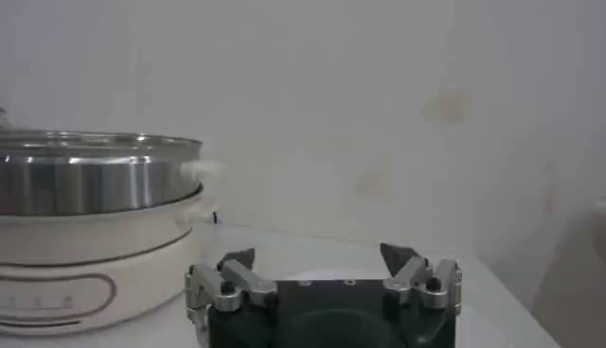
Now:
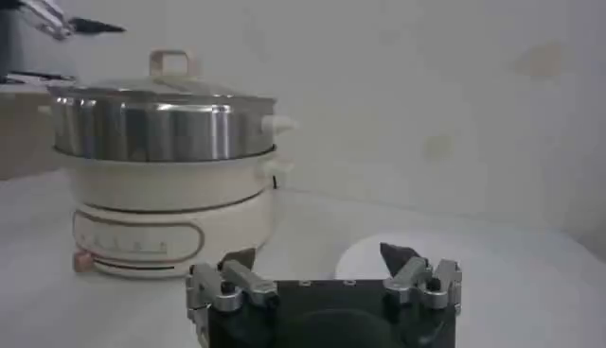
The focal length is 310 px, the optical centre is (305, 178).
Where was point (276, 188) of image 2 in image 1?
[216, 223]
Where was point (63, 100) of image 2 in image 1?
out of view
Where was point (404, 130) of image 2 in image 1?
[338, 170]
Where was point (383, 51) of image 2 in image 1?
[316, 97]
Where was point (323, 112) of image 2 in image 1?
[262, 151]
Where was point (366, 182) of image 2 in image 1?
[304, 220]
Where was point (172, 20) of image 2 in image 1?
[114, 56]
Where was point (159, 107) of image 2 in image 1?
[70, 161]
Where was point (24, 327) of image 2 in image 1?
out of view
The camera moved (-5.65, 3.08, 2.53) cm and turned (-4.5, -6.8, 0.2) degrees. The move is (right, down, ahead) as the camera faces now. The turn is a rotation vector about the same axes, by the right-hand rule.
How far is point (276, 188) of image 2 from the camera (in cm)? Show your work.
Match in image 1: (216, 223)
Lens distortion: small
Corrected for the turn = (216, 223) rotated by (4.5, 6.8, -0.2) degrees = (255, 198)
Shift in x = 255 − 276 = -21 px
Pixels from centre = 255 − 305 = -50 px
Depth = (focal length × move right − pixels from centre × move ahead) ÷ shift = (310 × (-5.65) − (-50) × 2.53) ÷ (-21) = (-1751.5 − (-126.5)) ÷ (-21) = -1625 ÷ (-21) = 77.4 cm
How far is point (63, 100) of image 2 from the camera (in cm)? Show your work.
Match in image 1: out of view, so can't triangulate
Estimated depth ≈ 33.0 cm
